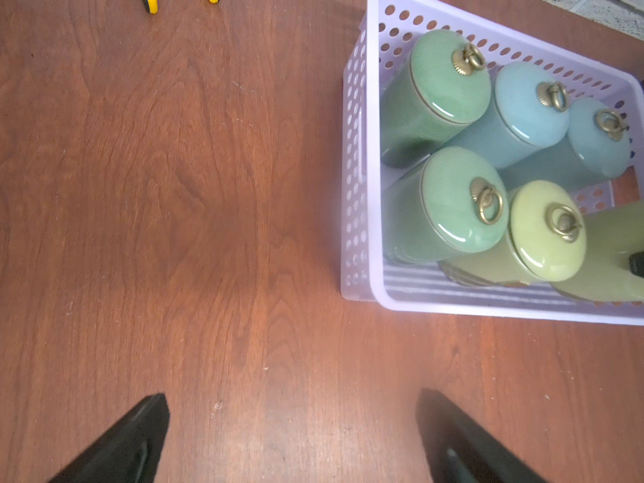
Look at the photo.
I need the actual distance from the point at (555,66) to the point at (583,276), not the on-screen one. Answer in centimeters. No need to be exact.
Straight line: 21cm.
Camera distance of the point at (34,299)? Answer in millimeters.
175mm.
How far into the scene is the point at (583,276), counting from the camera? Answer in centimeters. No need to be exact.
Depth: 26cm.
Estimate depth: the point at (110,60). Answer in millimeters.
Roughly 225mm from the viewpoint.
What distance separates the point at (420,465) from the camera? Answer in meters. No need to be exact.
It's 0.26m away.
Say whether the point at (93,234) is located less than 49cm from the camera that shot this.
yes
